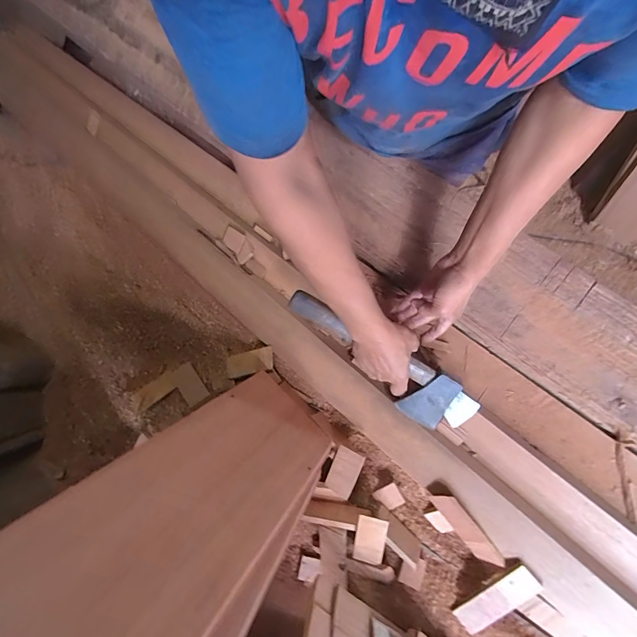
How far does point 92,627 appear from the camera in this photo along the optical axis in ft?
0.989

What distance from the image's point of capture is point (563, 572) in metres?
0.582

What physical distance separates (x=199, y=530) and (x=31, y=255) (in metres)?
0.901

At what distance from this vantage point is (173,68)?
771mm

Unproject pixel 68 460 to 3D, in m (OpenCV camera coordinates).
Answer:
(-0.548, 0.310, 0.804)

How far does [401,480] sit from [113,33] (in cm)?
110.6

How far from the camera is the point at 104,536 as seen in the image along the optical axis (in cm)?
35.0

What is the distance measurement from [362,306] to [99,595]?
389mm

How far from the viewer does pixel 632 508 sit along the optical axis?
0.581m

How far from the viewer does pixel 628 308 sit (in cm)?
62.8

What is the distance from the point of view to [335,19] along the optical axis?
0.248 metres

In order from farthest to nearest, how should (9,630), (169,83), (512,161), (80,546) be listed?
(169,83) > (512,161) > (80,546) > (9,630)

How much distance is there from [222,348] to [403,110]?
57.5 centimetres

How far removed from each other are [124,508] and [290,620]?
450 mm

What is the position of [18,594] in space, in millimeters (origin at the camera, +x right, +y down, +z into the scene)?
(-234, 215, 287)

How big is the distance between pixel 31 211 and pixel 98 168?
24.0 centimetres

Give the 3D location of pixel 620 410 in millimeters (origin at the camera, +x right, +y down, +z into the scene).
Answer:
(489, 149, 595)

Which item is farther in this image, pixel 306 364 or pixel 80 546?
pixel 306 364

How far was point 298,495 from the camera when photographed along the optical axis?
549mm

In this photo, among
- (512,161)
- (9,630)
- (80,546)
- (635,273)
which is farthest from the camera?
(635,273)

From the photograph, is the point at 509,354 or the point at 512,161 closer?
the point at 512,161

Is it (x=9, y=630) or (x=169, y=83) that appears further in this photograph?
(x=169, y=83)

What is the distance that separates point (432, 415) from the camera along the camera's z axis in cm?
62.7
